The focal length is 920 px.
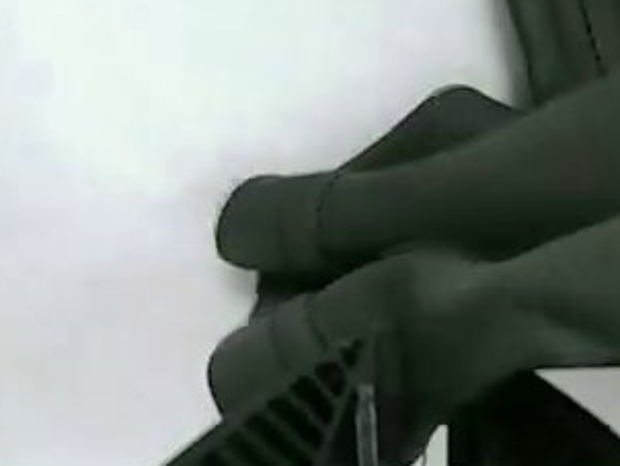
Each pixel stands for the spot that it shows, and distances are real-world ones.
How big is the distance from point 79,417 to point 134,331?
0.02m

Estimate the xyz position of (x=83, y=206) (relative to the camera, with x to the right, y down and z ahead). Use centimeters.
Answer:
(-3.9, -0.5, 16.9)

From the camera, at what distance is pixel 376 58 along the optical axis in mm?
151

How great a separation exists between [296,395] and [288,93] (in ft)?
0.19

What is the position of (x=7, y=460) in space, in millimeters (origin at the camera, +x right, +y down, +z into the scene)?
(-57, 43, 188)

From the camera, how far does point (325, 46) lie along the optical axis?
152mm

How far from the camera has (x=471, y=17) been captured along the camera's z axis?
0.14 metres

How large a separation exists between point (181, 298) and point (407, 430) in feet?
0.19

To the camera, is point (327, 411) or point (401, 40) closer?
point (327, 411)

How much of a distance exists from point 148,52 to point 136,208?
0.03 m

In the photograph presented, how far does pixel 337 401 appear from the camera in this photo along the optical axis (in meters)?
0.12

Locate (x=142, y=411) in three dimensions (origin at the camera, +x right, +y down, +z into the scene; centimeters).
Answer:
(-3.1, 3.3, 17.9)

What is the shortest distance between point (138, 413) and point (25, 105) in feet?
0.19

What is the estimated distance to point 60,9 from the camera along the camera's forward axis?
16.0 cm

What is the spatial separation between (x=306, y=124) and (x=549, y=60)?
0.04 metres

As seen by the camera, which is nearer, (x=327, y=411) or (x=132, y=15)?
(x=327, y=411)

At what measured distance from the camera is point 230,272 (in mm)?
167

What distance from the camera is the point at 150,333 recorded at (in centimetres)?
17.4

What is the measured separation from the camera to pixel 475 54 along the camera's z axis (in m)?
0.15

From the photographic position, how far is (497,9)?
14.5cm

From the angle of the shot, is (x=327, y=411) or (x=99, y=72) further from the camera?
(x=99, y=72)
